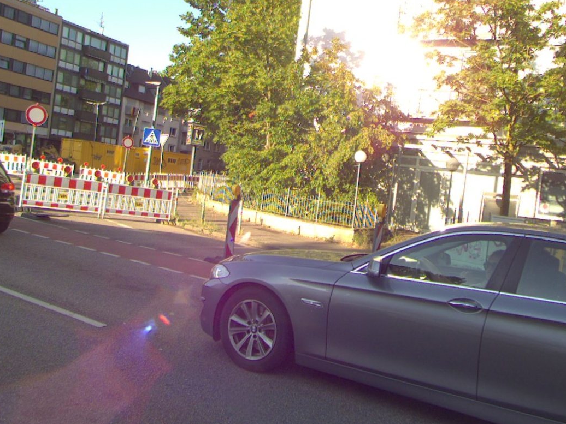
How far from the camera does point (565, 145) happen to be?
565 inches

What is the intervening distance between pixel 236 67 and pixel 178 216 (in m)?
7.11

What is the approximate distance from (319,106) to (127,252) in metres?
9.69

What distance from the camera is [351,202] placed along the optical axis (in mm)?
17385

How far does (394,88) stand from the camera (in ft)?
66.9

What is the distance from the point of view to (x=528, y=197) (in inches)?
714

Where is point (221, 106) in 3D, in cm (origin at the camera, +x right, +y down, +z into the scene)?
(-270, -445, 2347)

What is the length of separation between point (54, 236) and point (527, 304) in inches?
389

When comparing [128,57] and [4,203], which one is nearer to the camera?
[4,203]

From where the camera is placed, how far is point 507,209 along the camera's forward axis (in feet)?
48.2

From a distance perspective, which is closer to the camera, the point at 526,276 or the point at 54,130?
the point at 526,276

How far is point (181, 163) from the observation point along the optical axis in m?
53.6

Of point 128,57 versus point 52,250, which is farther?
point 128,57

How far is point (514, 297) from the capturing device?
3.53m

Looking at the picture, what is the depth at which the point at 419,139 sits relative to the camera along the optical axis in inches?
786

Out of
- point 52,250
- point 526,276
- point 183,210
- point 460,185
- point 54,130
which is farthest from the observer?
point 54,130

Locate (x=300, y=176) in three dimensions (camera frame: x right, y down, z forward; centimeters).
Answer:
(58, -115, 1796)

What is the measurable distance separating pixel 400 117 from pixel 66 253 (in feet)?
43.2

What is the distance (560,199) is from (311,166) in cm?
830

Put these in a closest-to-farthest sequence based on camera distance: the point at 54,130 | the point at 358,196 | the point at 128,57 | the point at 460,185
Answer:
1. the point at 358,196
2. the point at 460,185
3. the point at 54,130
4. the point at 128,57

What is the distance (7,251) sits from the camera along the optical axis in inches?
334

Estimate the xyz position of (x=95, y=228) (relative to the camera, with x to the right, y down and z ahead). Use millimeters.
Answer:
(-4622, 387, 13330)

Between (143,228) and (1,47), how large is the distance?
57.2 meters
